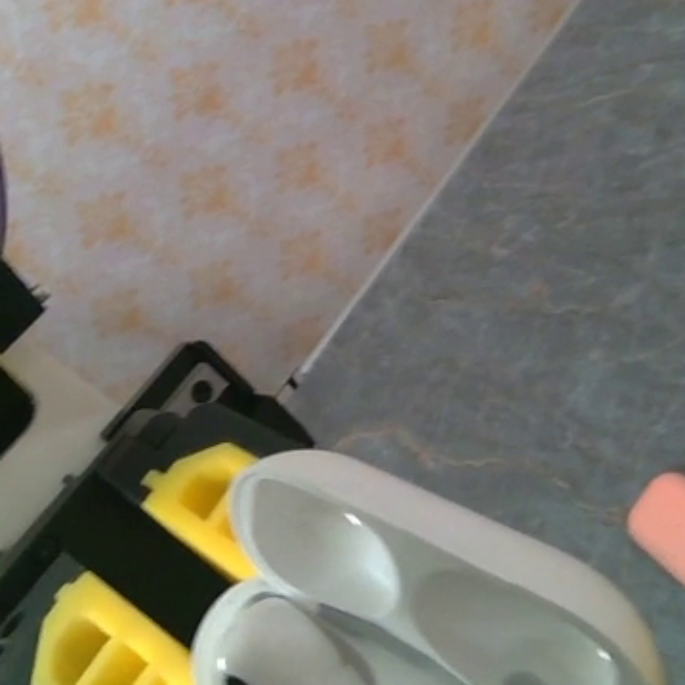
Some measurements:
<question>How far is it from the fingertips to the earbud at pixel (289, 684)?
[A] 5 cm
[B] 4 cm
[C] 2 cm
[D] 3 cm</question>
<answer>[C]</answer>
